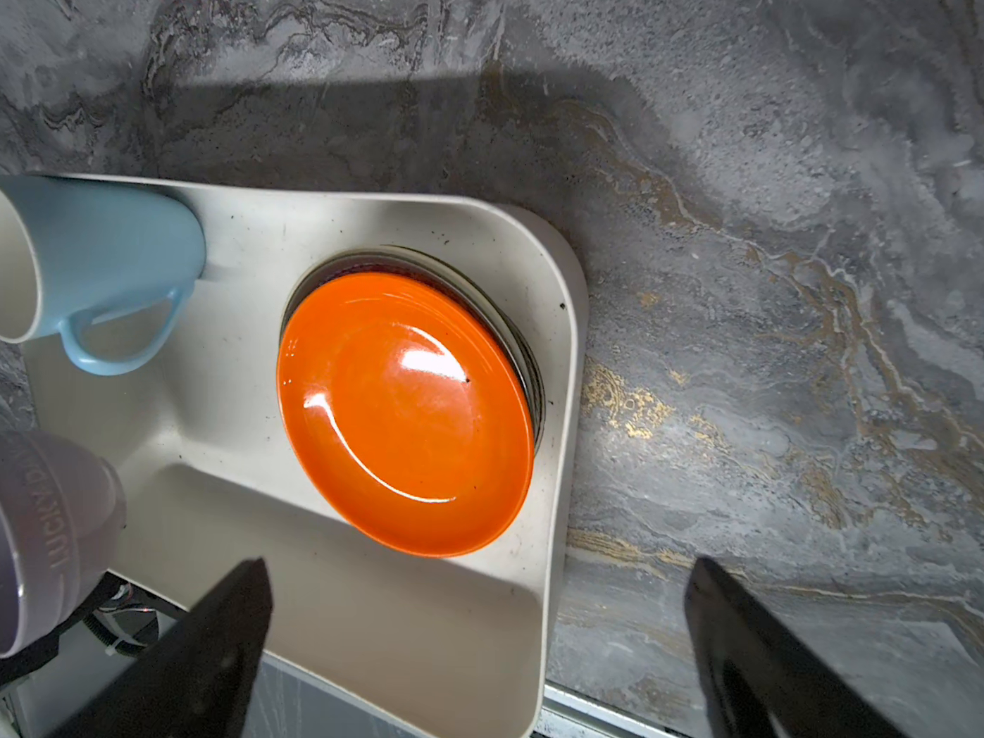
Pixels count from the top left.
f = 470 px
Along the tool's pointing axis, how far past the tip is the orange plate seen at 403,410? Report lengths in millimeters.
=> Roughly 147 mm.
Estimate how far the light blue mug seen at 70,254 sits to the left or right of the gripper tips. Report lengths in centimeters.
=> Roughly 20.9 cm to the left for the light blue mug seen at 70,254.
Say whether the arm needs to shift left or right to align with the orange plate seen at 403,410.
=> I'm going with left.
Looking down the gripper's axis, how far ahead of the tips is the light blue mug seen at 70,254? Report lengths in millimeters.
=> About 175 mm.
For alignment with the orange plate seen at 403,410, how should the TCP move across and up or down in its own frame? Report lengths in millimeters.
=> The in-plane displacement from the gripper axis to the orange plate seen at 403,410 amounts to 37 mm to the left and 70 mm down.
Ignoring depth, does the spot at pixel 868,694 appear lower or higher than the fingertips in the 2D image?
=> In the 2D image, the spot at pixel 868,694 appears lower than the fingertips.
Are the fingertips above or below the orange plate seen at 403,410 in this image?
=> The fingertips appear below the orange plate seen at 403,410 in the image.
